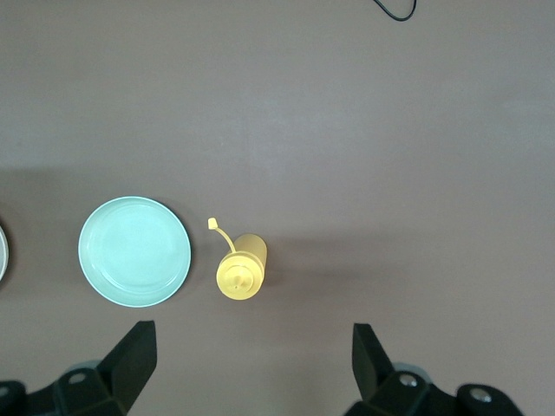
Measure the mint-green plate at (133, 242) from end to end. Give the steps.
Physical size ≈ 19.8 cm
Endpoints: (94, 211), (174, 291)
Apparent size = √((174 − 94)² + (291 − 211)²) = 113 px
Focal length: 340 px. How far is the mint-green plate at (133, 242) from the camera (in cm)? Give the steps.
Depth = focal length × physical size ÷ apparent size = 340 × 19.8 ÷ 113 = 59.6 cm
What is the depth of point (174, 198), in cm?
60.0
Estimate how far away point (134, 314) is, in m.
0.623
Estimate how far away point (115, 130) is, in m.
0.589
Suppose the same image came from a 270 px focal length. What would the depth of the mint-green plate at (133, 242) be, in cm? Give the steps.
Depth = focal length × physical size ÷ apparent size = 270 × 19.8 ÷ 113 = 47.3 cm
